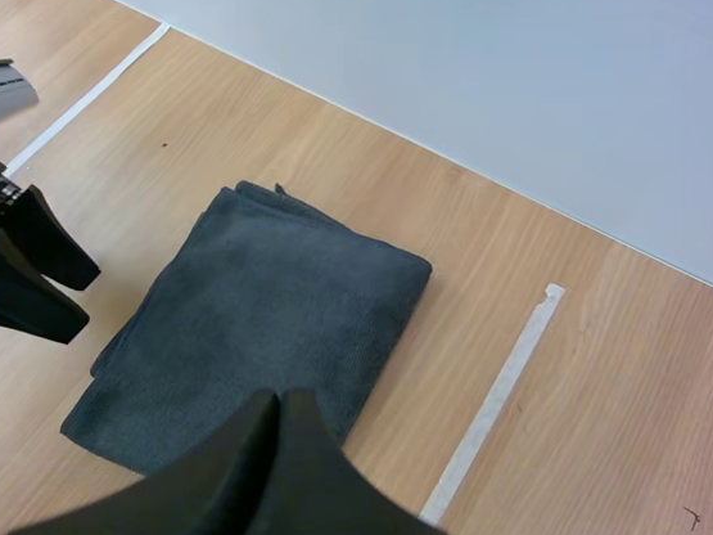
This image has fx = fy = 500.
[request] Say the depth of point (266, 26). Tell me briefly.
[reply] The z-distance from the camera to point (266, 26) is 0.42 m.
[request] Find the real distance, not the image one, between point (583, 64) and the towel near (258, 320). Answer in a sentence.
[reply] The actual distance between point (583, 64) and the towel near (258, 320) is close to 0.25 m.
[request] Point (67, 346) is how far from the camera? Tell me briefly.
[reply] The camera is separated from point (67, 346) by 0.36 m.
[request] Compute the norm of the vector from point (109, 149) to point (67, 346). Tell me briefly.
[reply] From point (109, 149) to point (67, 346) it is 0.18 m.
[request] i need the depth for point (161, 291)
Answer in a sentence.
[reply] From where the picture was taken, point (161, 291) is about 0.35 m away.
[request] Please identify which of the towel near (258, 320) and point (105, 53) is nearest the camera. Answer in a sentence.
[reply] Of the two, the towel near (258, 320) and point (105, 53), the one nearest the camera is the towel near (258, 320).
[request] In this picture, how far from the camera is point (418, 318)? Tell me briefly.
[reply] The distance between the lens and point (418, 318) is 0.36 m.
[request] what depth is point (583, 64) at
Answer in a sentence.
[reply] Relative to the camera, point (583, 64) sits at a depth of 0.28 m.
